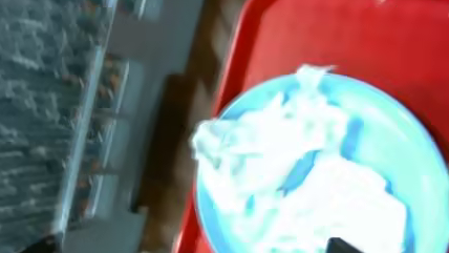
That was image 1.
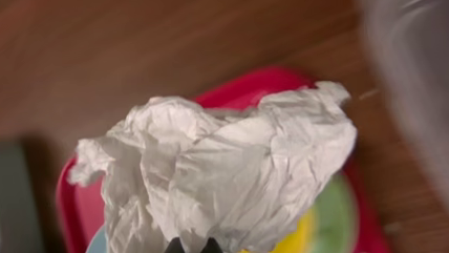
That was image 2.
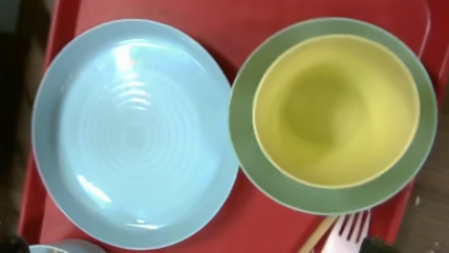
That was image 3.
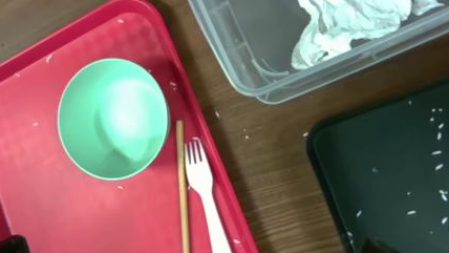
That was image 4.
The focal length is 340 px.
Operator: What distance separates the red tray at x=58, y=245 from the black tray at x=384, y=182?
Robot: 36.3 centimetres.
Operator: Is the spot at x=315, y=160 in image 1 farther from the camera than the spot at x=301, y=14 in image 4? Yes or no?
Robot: No.
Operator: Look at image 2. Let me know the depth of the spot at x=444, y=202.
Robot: 26.9 centimetres.
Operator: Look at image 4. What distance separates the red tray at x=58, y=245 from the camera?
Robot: 38.9 centimetres.
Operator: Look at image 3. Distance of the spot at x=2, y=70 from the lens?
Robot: 31.5 centimetres.
